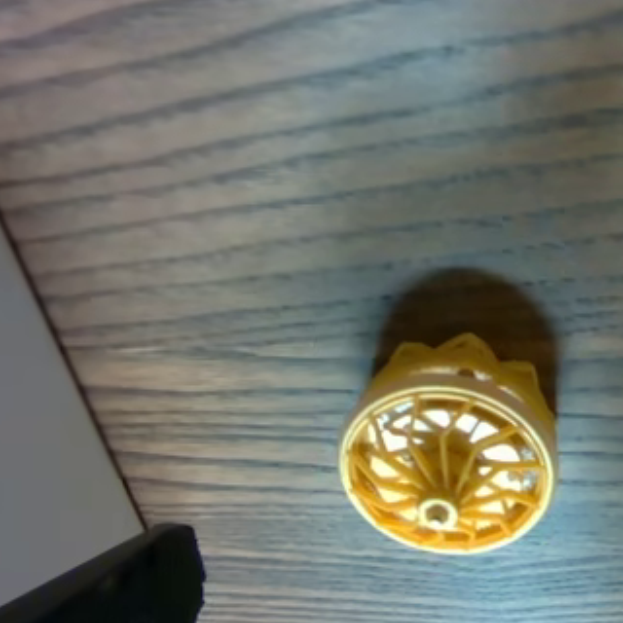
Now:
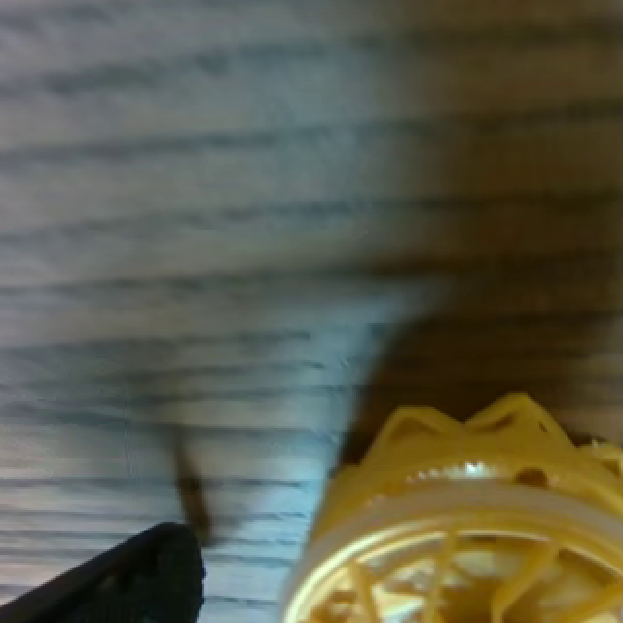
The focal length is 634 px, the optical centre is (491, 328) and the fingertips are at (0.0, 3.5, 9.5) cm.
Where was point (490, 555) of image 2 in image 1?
[439, 412]
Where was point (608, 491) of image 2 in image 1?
[508, 381]
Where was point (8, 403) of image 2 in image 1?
[192, 347]
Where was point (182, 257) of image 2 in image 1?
[278, 263]
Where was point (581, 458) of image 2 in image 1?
[498, 366]
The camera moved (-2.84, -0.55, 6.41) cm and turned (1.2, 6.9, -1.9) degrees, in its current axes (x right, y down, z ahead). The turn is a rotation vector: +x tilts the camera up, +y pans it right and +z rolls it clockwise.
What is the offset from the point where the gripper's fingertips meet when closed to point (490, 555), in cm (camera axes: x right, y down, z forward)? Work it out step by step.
In image 1: (439, 412)
Lens distortion: small
With the camera's turn undone = (439, 412) rotated by (-1.2, -6.9, 1.9) degrees = (358, 424)
Disparity in x = 358 − 490 = -132 px
Pixels from centre = 358 − 491 = -133 px
Depth = (focal length × move right − pixels from centre × move ahead) / disparity = (634 × (-2.84) − (-133) × 6.41) / (-132) = (-1800.56 − (-852.53)) / (-132) = -948.03 / (-132) = 7.2 cm
Right of the camera = (x − centre x) × depth / focal length = (490 − 491) × 7.2 / 634 = 0.0 cm
Down from the camera = (y − centre y) × depth / focal length = (555 − 328) × 7.2 / 634 = 2.6 cm
From the fingertips = (right, down, depth) − fingertips = (0.0, 2.6, 7.2) − (0.0, 3.5, 9.5) = (0.0, -0.9, -2.3) cm
Would the fingertips close on that exact spot? maybe
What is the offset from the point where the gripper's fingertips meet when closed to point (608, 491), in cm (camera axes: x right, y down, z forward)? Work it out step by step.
In image 1: (508, 381)
Lens distortion: small
With the camera's turn undone = (508, 381) rotated by (-1.2, -6.9, 1.9) degrees = (429, 394)
Disparity in x = 429 − 608 = -179 px
Pixels from centre = 429 − 491 = -62 px
Depth = (focal length × move right − pixels from centre × move ahead) / disparity = (634 × (-2.84) − (-62) × 6.41) / (-179) = (-1800.56 − (-397.42)) / (-179) = -1403.14 / (-179) = 7.8 cm
Right of the camera = (x − centre x) × depth / focal length = (608 − 491) × 7.8 / 634 = 1.4 cm
Down from the camera = (y − centre y) × depth / focal length = (491 − 328) × 7.8 / 634 = 2.0 cm
From the fingertips = (right, down, depth) − fingertips = (1.4, 2.0, 7.8) − (0.0, 3.5, 9.5) = (1.4, -1.5, -1.7) cm
Would the fingertips close on that exact spot? no
